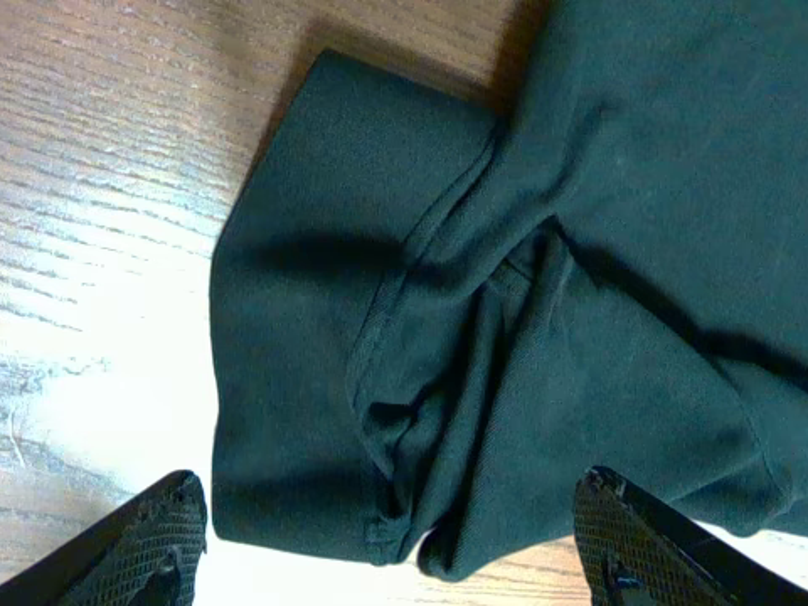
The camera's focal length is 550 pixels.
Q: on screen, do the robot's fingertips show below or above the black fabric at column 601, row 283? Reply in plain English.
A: The robot's fingertips appear below the black fabric at column 601, row 283 in the photo.
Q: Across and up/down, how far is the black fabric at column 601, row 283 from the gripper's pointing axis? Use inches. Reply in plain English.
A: The in-plane displacement from the gripper axis to the black fabric at column 601, row 283 amounts to 3.5 inches to the right and 0.8 inches down.
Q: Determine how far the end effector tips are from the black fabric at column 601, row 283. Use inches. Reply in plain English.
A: The straight-line distance between the gripper tips and the black fabric is 6.5 inches.
